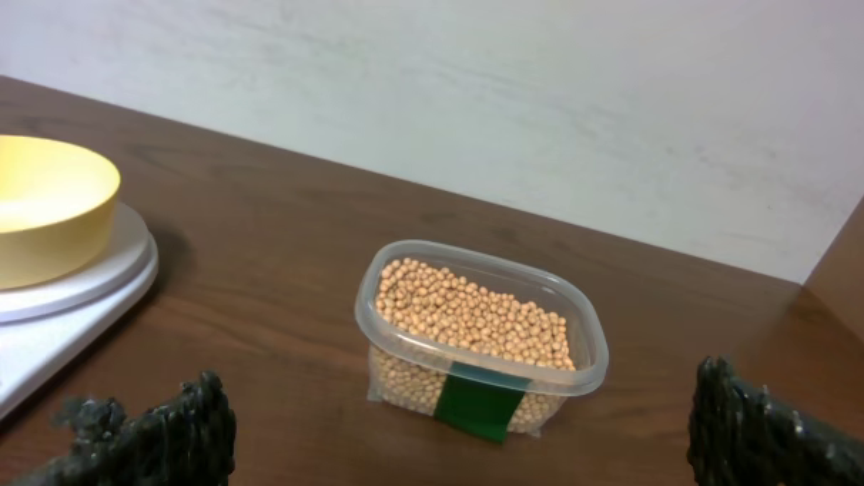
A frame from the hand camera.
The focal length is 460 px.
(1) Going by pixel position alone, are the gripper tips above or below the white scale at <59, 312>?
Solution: below
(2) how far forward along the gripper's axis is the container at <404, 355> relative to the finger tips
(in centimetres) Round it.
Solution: 13
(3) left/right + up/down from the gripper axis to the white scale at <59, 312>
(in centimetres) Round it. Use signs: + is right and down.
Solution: (-23, 7)
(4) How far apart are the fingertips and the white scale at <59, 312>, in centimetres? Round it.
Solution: 28
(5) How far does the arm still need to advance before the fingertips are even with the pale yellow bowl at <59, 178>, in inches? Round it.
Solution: 9
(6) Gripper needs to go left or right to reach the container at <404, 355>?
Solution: left
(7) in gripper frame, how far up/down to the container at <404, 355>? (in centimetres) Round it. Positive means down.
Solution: 8
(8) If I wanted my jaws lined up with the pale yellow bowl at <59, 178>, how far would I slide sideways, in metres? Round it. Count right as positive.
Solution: -0.26
